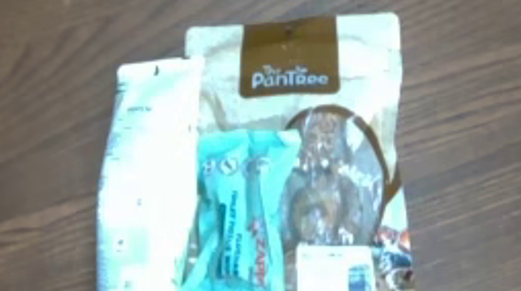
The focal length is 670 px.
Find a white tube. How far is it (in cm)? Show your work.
Position in the image: (146, 183)
Edge pixels: (96, 219), (191, 223)
Size in pixels = sqrt((191 - 96)^2 + (223 - 219)^2) = 95 px
Physical size ≈ 6.3 cm
Distance = focal length * physical size / size in pixels = 670 * 6.3 / 95 = 44.4 cm
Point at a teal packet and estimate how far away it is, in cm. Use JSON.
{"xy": [232, 289], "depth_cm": 42.1}
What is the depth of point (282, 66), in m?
0.475
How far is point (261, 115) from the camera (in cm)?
46.3
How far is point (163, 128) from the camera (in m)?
0.457
